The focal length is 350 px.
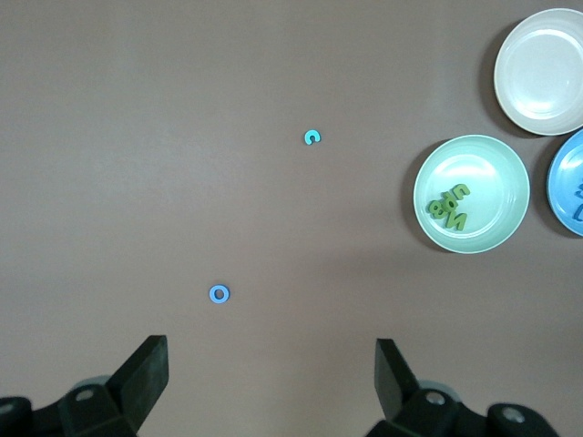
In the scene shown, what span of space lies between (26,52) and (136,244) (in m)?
0.349

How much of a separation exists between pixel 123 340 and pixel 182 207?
0.262 meters

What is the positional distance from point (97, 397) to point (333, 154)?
53.0cm

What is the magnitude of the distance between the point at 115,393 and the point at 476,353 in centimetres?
68.6

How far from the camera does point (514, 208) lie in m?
0.598

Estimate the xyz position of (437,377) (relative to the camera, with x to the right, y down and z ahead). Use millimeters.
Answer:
(264, 286, 646)

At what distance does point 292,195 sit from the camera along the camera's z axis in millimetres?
600

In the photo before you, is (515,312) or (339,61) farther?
(515,312)

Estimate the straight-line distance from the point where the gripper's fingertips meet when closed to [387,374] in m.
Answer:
0.057

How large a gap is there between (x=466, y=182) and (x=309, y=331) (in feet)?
1.240

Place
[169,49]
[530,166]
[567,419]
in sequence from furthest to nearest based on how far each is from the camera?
[567,419]
[530,166]
[169,49]

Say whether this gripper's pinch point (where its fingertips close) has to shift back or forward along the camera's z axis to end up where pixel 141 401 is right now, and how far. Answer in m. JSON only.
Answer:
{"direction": "back", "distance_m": 0.038}

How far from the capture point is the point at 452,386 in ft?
2.131

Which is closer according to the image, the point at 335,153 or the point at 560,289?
the point at 335,153

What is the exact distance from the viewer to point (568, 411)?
26.12 inches

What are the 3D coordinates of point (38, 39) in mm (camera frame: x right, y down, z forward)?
(-406, -291, 558)

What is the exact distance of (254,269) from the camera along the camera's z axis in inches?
24.07

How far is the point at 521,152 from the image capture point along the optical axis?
1.985ft

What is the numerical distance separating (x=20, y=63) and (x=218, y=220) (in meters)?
0.400

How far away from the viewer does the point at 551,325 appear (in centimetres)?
64.3

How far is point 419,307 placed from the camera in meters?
0.630

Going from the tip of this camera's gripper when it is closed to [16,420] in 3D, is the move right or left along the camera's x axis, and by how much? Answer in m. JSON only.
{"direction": "left", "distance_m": 0.067}

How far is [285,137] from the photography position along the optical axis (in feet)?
1.931

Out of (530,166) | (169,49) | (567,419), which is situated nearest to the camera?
(169,49)

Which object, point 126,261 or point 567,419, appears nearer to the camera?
point 126,261

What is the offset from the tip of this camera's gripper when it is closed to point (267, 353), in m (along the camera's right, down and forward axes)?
(-0.038, 0.173, 0.465)

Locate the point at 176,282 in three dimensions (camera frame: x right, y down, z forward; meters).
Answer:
(-0.204, 0.104, 0.609)
